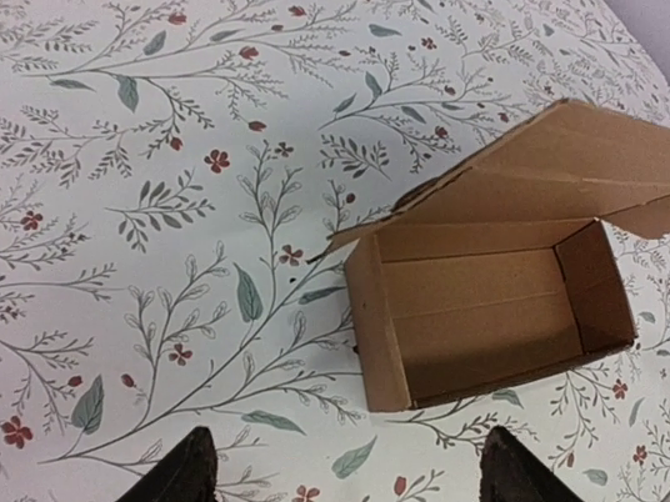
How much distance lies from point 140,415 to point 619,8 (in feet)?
3.09

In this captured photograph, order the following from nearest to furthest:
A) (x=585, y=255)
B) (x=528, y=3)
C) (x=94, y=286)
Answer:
(x=94, y=286) < (x=585, y=255) < (x=528, y=3)

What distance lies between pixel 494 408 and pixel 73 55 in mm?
401

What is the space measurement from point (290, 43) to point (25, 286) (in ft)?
0.88

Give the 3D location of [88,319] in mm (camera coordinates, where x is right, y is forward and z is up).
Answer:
(-139, 211, -39)

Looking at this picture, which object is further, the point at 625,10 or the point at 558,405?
the point at 625,10

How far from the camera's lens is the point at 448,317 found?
0.863 feet

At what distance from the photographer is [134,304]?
8.71 inches

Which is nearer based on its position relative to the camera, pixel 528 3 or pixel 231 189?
pixel 231 189

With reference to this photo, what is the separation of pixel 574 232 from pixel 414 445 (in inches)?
7.46

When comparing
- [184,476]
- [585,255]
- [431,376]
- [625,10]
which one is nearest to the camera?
[184,476]

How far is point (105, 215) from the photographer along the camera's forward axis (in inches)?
9.22

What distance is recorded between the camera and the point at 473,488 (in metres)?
0.23

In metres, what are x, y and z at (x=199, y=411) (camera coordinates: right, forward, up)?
(-0.073, 0.210, -0.086)

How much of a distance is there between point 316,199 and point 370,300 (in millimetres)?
85

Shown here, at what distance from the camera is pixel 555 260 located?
30.2 centimetres

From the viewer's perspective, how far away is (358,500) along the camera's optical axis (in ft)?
0.69

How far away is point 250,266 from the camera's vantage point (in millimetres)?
246

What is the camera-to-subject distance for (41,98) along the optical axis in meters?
0.25

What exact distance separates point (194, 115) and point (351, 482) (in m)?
0.25

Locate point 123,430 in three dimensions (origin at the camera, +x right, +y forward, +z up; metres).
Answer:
(-0.113, 0.195, -0.096)

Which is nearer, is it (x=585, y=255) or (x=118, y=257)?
(x=118, y=257)

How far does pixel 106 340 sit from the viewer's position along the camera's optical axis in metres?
0.21
